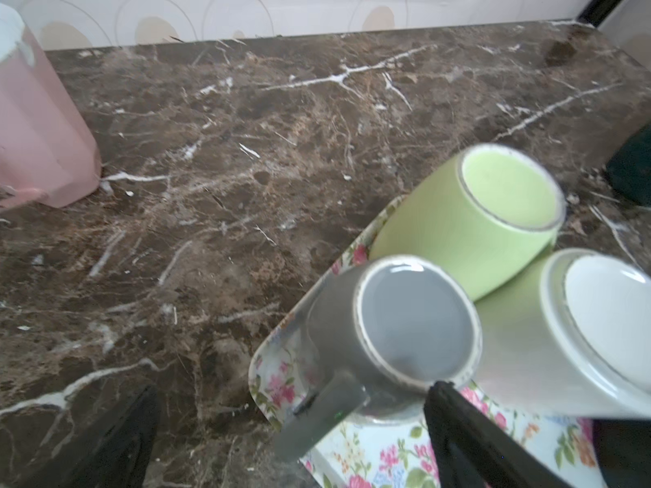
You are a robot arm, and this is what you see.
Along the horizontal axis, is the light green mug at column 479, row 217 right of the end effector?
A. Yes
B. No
A
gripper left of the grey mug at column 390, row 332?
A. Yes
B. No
A
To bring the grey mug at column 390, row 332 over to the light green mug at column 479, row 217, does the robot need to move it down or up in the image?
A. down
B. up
B
